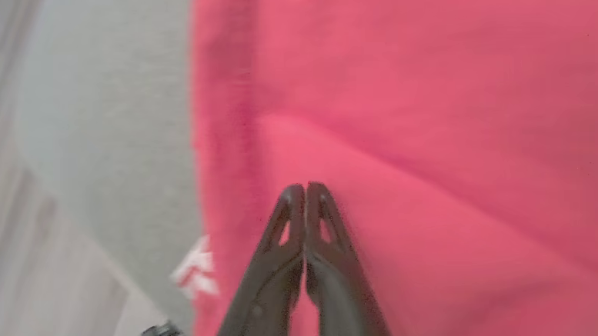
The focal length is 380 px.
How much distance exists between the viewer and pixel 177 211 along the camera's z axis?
8.34 inches

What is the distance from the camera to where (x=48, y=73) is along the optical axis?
0.360 meters

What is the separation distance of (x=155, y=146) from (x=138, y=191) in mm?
32

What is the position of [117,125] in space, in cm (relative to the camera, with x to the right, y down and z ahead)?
(-12.6, -2.9, 26.1)

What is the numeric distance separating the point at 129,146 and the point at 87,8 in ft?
0.538

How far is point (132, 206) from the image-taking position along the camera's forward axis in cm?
24.0

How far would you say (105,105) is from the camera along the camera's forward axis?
27.4cm

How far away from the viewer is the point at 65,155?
0.309m

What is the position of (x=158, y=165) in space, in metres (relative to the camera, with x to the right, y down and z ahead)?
(-0.084, -0.001, 0.226)

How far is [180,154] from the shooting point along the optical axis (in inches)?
8.42

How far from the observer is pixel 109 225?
0.254m

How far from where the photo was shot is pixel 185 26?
0.728 ft

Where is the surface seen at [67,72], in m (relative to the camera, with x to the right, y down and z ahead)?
(-0.203, -0.084, 0.329)

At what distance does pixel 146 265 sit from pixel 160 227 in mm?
26

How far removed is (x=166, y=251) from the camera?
0.215m
